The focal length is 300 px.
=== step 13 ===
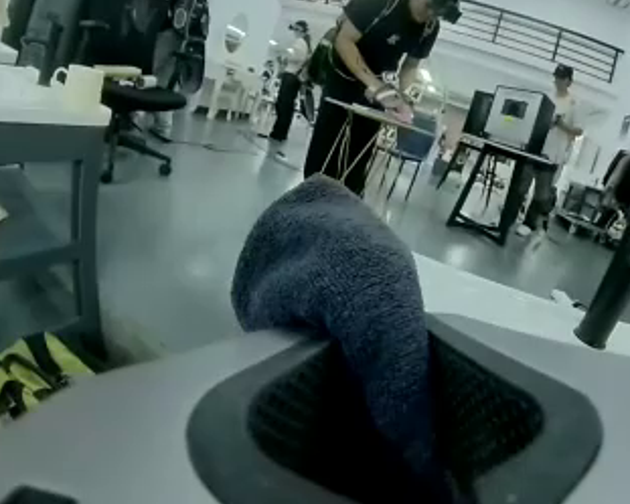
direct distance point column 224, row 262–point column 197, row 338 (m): 0.40
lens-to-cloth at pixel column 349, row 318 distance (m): 0.10
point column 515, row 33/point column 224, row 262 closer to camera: point column 224, row 262
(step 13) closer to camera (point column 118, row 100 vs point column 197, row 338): point column 197, row 338
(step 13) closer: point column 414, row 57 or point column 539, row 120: point column 414, row 57
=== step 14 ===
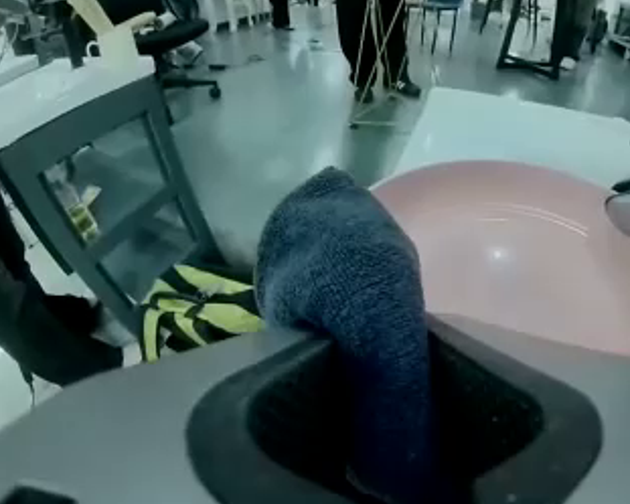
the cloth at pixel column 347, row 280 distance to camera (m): 0.10
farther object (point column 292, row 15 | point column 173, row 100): point column 292, row 15
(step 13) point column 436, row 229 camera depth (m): 2.27
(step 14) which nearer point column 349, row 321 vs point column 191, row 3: point column 349, row 321
